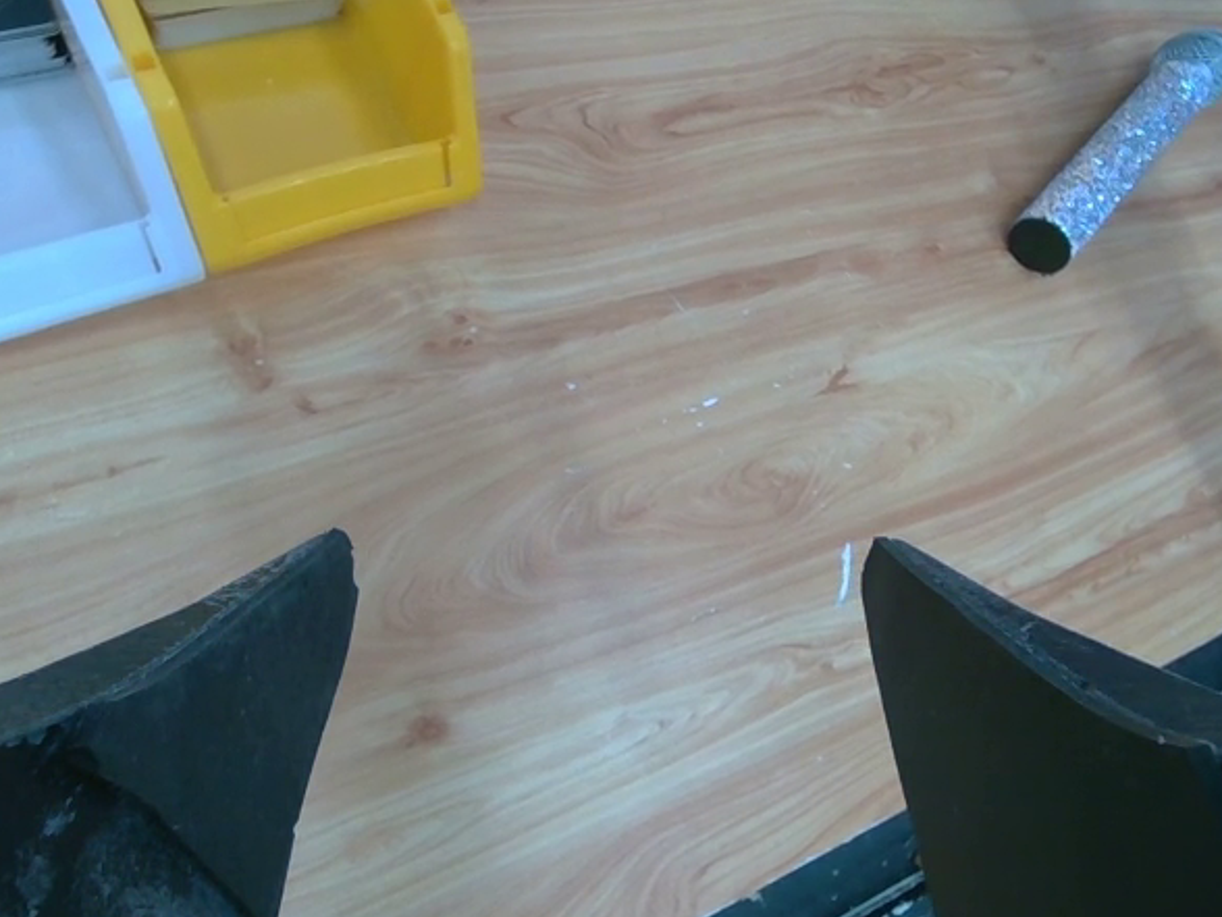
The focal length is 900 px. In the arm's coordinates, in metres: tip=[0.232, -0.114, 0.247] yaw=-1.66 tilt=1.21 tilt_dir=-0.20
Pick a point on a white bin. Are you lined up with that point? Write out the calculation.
White bin: at (11, 300)
Spot straight below the gripper: (437, 657)
Offset right in the image ≈ -0.162 m
Offset up in the image ≈ 0.114 m
Image right, in the arm's axes = (cos(yaw), sin(yaw)) = (cos(-1.66), sin(-1.66)) = (-0.089, -0.996)
Image up, in the arm's axes = (-sin(yaw), cos(yaw)) = (0.996, -0.089)
Move = offset right × image right + offset up × image up = -0.162 × (-0.089, -0.996) + 0.114 × (0.996, -0.089) = (0.128, 0.151) m
Target = tip + move = (0.232, -0.114) + (0.128, 0.151) = (0.360, 0.037) m
Distance to move = √(0.128² + 0.151²) = 0.198 m
Lined up (within 0.02 m)? 0.198 ≥ 0.02, so no
